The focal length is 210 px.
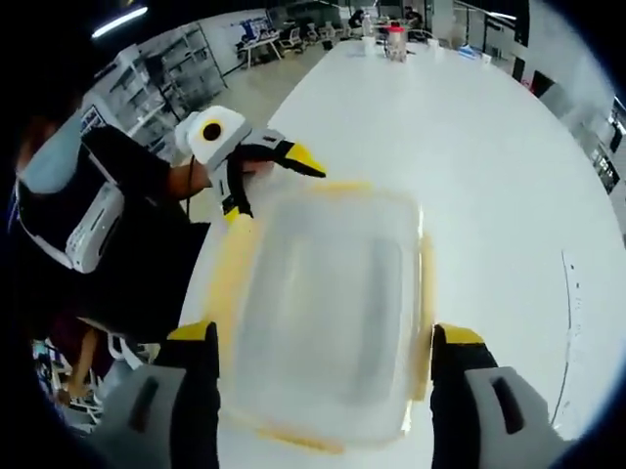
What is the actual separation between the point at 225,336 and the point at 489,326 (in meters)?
0.285

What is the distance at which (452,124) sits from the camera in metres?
0.300

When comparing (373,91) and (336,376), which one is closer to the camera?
(336,376)

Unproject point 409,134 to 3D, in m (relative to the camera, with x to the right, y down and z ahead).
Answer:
(0.143, -0.176, 0.296)

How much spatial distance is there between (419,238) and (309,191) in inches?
5.85

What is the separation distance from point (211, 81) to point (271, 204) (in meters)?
4.720

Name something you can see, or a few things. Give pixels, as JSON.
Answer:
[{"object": "clear storage box", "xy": [323, 303]}, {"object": "white table", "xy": [509, 176]}, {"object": "small container", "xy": [394, 41]}]

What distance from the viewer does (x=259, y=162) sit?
28.6 cm

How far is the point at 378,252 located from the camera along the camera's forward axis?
0.690ft

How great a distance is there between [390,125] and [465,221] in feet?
0.703

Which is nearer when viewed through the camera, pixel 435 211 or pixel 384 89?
pixel 435 211

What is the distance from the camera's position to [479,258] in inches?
7.26

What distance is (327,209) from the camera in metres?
0.246

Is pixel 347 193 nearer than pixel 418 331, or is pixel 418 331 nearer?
pixel 418 331

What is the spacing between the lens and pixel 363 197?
0.246 m

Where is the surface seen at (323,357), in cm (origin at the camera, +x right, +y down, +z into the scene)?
(-0.1, 11.1, 17.0)

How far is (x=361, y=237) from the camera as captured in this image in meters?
0.221

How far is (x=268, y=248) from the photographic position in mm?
234
